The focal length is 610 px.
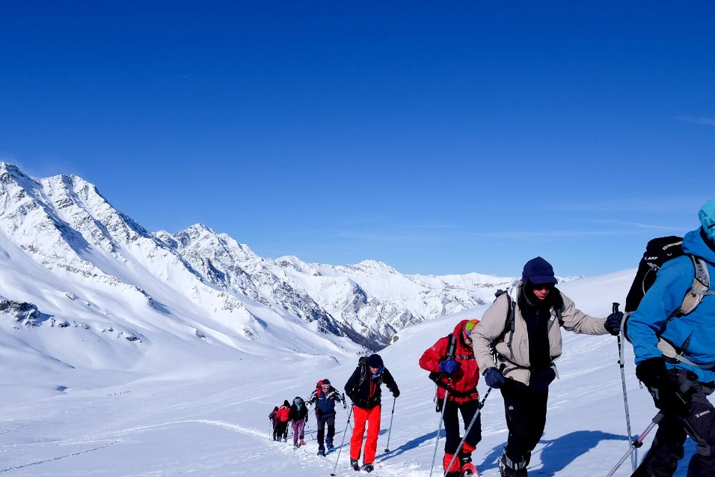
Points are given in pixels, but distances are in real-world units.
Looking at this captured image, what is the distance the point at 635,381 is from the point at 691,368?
498 inches

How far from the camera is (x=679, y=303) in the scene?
4298 mm

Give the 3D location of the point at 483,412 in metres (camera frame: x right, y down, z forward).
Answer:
(3.45, 4.79, 16.83)

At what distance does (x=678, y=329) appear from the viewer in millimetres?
4357

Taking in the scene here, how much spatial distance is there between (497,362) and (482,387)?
767 inches

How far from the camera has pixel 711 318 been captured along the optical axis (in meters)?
4.29

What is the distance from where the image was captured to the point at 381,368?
11.3m

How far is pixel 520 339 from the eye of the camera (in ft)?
20.9

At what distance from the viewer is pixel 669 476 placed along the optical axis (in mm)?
4631

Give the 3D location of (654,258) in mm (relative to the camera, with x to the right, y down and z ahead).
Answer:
(2236, 159, 4677)

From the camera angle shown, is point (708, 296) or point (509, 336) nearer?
point (708, 296)

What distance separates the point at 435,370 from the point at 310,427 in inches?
718

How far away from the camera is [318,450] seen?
55.3 feet

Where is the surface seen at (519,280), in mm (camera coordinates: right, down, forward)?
(1710, 453, 6527)

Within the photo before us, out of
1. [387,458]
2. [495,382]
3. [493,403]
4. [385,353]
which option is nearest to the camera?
[495,382]

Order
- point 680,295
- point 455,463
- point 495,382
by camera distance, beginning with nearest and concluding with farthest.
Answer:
point 680,295, point 495,382, point 455,463

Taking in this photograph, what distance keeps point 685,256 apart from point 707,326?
502 millimetres

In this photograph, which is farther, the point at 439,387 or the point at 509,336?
the point at 439,387

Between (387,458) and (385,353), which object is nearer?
(387,458)

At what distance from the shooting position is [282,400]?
134 feet

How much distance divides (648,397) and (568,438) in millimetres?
3860

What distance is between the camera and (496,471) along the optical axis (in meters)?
8.96

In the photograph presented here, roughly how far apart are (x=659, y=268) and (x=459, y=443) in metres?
4.34
